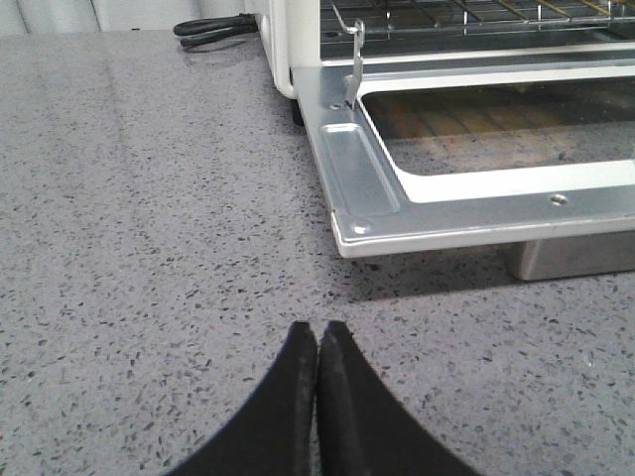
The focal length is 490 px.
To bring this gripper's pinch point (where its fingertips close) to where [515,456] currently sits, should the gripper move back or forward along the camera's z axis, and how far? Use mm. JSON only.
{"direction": "forward", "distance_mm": 24}

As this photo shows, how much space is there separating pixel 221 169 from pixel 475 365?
0.589ft

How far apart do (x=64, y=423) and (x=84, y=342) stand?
0.033 m

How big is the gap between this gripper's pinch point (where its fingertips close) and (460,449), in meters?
0.060

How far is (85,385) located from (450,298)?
0.441ft

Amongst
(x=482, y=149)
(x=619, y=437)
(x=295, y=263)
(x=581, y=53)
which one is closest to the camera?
(x=619, y=437)

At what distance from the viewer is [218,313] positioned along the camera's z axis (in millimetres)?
190

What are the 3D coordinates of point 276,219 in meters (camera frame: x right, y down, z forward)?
(-0.020, 0.001, 0.240)

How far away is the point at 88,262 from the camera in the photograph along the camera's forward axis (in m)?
0.218

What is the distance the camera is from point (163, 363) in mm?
171

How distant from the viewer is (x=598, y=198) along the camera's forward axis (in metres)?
0.184

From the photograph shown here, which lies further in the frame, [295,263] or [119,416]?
[295,263]

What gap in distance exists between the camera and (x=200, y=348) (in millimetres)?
176

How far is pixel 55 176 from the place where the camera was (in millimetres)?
284

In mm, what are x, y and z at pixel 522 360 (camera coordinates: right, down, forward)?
(69, 48, 166)

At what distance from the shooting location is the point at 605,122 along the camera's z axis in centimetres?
31.2

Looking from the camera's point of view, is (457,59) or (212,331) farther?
(457,59)

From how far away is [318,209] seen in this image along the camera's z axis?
246 mm

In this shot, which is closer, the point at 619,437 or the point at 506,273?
the point at 619,437

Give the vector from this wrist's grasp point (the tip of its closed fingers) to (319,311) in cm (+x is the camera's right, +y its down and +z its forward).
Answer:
(0.1, 0.3, 7.2)

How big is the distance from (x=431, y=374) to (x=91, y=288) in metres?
0.139

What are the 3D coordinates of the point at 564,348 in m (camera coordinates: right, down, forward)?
(0.085, 0.045, 0.170)

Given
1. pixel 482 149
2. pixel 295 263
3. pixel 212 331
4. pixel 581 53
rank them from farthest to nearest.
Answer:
1. pixel 581 53
2. pixel 482 149
3. pixel 295 263
4. pixel 212 331

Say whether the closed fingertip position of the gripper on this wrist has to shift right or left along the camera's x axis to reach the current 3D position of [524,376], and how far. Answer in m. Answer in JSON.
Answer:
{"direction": "right", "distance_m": 0.068}

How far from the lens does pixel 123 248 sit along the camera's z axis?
0.225m

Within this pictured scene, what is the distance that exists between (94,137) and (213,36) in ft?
0.713

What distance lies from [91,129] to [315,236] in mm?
201
